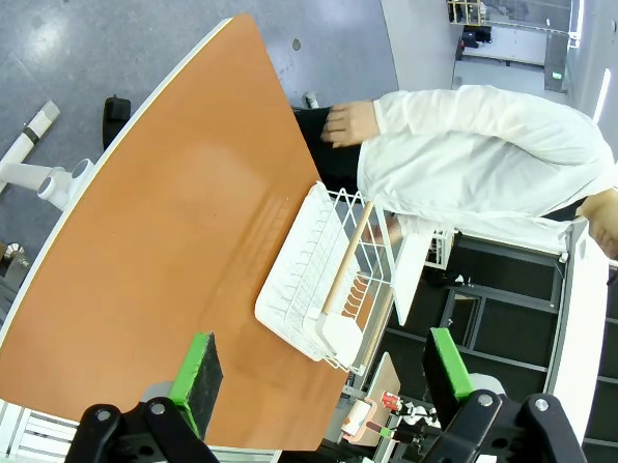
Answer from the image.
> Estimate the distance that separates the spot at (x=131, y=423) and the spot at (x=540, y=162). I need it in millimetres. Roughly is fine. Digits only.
859
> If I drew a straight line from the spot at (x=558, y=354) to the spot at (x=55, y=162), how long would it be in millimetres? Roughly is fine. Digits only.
3878
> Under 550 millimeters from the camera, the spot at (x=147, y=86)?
nope
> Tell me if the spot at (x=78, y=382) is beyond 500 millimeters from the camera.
nope
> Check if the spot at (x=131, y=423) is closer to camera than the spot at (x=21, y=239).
yep
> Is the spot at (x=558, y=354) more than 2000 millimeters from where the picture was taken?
yep
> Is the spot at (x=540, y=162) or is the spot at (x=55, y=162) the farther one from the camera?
spot at (x=55, y=162)
